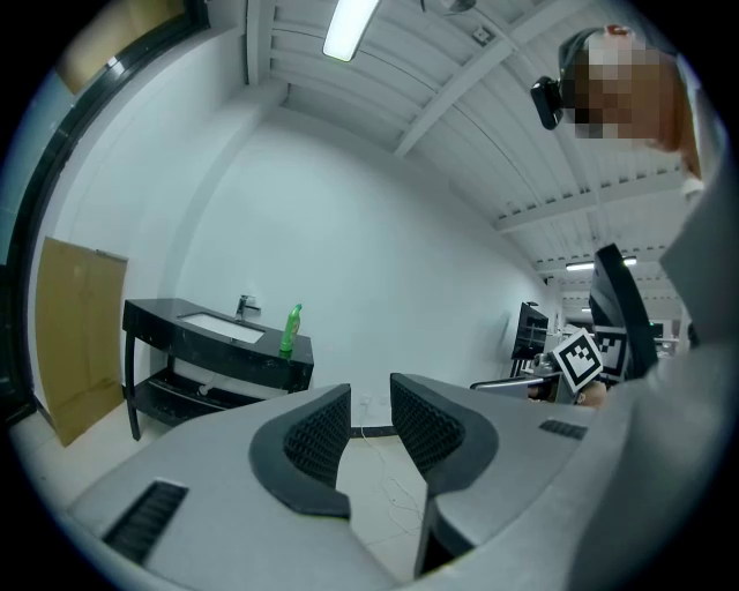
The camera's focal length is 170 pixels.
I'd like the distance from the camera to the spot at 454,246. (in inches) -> 67.8in
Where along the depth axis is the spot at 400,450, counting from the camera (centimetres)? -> 120.9cm
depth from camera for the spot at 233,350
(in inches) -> 23.0in
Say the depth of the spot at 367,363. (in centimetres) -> 134.1cm
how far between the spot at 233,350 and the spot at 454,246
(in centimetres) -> 198.0cm
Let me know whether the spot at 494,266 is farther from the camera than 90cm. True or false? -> true
